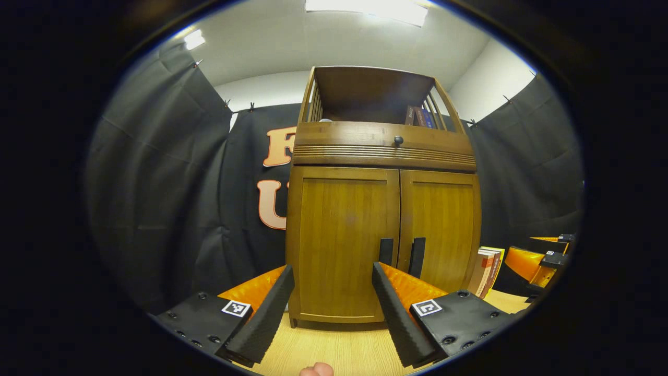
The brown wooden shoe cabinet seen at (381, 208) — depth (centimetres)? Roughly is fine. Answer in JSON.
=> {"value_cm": 40}
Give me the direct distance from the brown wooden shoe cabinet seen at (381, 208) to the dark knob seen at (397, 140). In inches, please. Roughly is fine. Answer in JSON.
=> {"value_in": 8}
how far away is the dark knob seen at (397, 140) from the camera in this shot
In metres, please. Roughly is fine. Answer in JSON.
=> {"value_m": 0.41}
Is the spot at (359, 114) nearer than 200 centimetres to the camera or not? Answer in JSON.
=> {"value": true}
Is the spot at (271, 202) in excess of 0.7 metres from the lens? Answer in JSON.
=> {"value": true}
